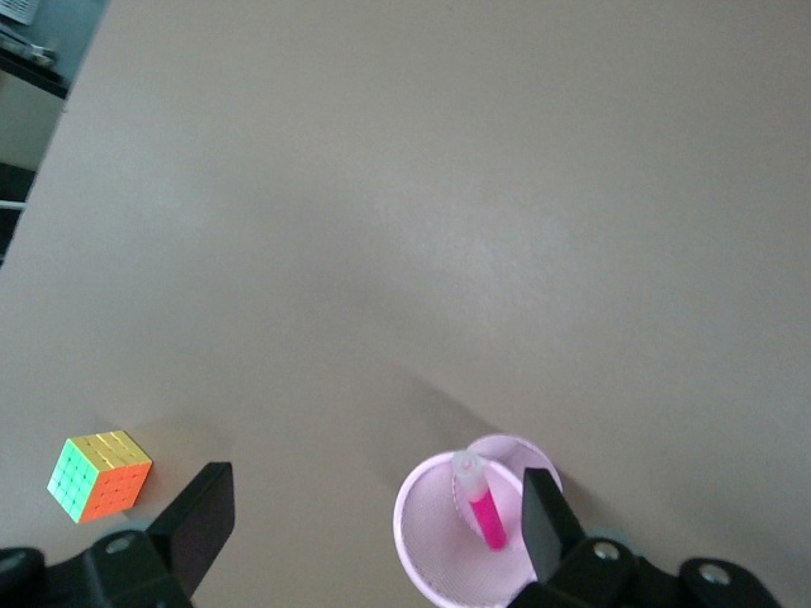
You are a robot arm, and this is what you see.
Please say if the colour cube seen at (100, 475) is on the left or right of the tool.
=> That's left.
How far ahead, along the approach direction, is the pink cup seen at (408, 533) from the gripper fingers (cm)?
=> About 12 cm.
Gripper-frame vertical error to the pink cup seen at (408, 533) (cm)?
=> Go 9 cm down.
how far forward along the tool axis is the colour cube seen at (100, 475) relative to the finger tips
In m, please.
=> Still 0.29 m.
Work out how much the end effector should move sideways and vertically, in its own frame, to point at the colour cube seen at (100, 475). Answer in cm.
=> Shift 28 cm left and 12 cm down.
